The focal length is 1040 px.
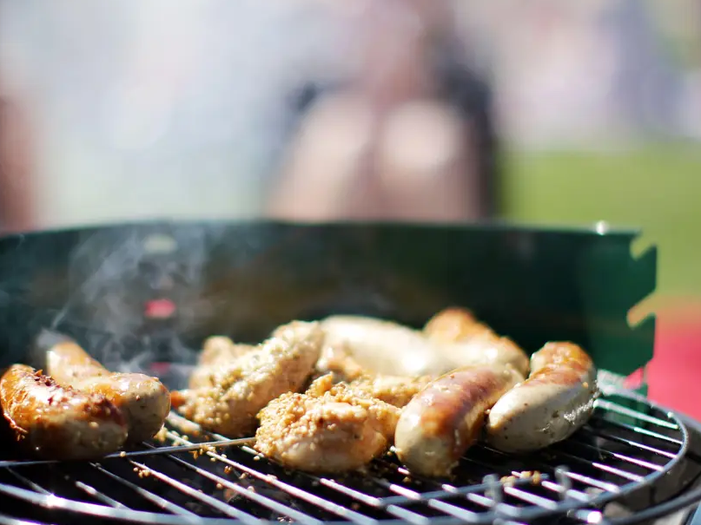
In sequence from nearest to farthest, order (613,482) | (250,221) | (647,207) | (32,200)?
(613,482) < (250,221) < (32,200) < (647,207)

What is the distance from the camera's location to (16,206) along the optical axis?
18.3 feet

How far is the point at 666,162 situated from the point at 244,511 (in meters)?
5.68

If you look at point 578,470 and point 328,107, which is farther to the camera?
point 328,107

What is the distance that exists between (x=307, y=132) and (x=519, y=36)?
1.48m

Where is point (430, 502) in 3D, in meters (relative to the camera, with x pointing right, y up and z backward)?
(0.16, -0.50, -2.17)

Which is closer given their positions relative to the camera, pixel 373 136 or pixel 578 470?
pixel 578 470

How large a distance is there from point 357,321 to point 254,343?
1.44ft

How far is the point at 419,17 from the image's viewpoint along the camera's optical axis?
20.5 ft

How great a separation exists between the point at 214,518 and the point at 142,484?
0.90 feet

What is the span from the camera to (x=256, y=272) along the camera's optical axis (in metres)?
3.30

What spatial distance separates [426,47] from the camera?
624 cm

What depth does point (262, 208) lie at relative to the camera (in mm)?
6045

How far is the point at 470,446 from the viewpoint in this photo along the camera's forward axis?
242 cm

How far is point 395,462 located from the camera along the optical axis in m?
2.42

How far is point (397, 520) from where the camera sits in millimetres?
2101

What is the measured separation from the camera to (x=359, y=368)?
277cm

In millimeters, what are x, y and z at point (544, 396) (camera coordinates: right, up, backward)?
(436, -303, -2381)

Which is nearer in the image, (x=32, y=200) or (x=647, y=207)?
(x=32, y=200)

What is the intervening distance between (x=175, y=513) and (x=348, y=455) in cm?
40

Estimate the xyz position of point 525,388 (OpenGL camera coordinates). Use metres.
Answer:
(0.40, -0.29, -2.40)

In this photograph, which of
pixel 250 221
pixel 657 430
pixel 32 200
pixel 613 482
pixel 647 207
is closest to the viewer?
pixel 613 482

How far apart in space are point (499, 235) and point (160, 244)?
3.41 feet
